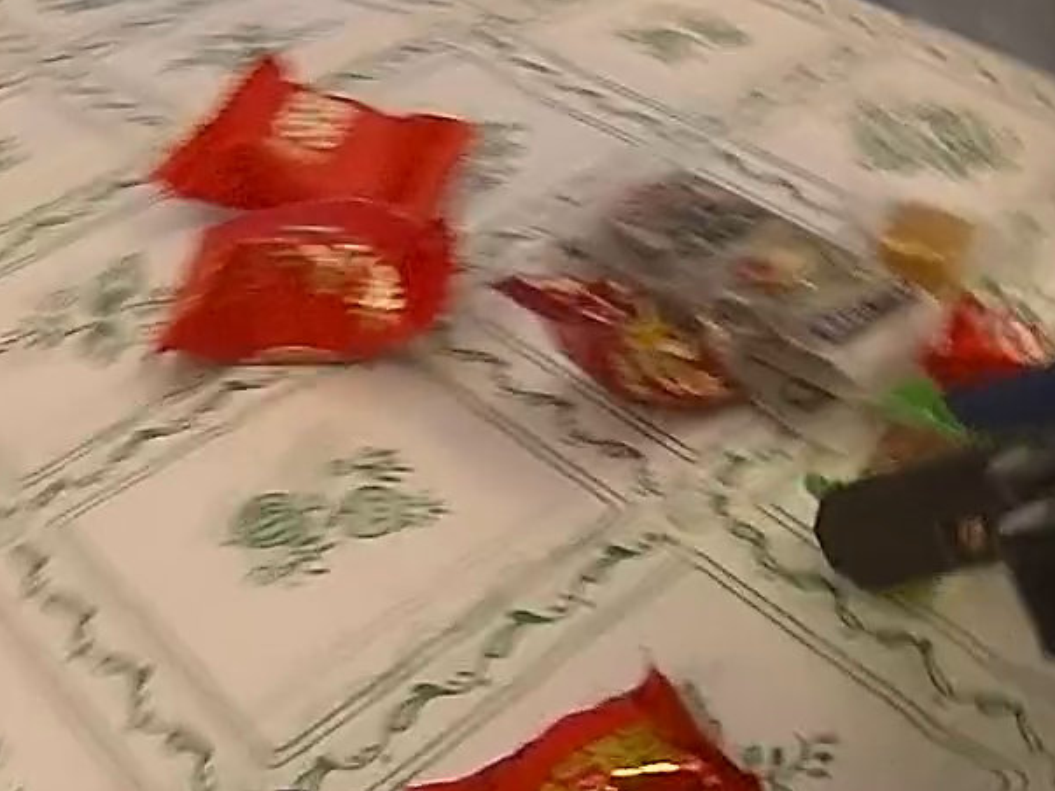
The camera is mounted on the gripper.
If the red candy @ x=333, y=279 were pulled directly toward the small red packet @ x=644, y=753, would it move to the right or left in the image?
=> Right.
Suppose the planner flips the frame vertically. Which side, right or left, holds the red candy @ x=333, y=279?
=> Left.
